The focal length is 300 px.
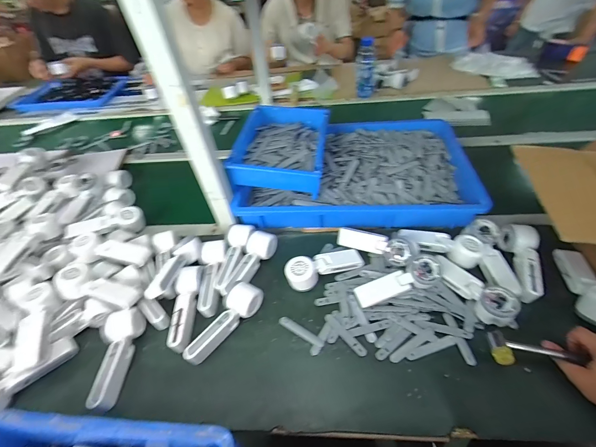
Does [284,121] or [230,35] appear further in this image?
[230,35]

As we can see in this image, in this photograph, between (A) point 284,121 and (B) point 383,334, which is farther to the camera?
(A) point 284,121

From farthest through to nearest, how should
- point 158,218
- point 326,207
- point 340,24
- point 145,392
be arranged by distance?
point 340,24, point 158,218, point 326,207, point 145,392

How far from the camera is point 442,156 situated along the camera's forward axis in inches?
31.94

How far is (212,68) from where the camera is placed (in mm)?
1576

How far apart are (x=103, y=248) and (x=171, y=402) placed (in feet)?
1.176

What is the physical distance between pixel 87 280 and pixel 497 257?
83.4 centimetres

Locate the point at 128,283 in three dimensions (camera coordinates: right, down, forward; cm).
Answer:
(-35.7, 12.5, 62.3)

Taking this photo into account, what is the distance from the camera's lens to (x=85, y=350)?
0.583 metres

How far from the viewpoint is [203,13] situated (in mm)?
1444

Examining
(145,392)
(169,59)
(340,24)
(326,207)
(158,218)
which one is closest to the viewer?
(169,59)

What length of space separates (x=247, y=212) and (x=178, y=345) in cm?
30.9

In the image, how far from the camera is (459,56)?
1391 mm

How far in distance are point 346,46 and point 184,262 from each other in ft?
4.632

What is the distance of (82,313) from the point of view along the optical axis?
0.590m

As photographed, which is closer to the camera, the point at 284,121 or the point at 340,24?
the point at 284,121

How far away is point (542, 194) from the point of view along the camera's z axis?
2.519 ft

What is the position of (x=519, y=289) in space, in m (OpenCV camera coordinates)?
(0.428, 0.128, 0.571)

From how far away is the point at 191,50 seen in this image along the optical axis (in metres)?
1.548

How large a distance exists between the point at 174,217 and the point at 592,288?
1.259 meters

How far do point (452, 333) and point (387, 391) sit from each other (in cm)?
16.4

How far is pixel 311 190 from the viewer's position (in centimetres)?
69.2

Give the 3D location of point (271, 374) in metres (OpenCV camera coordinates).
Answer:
(-0.047, 0.269, 0.526)
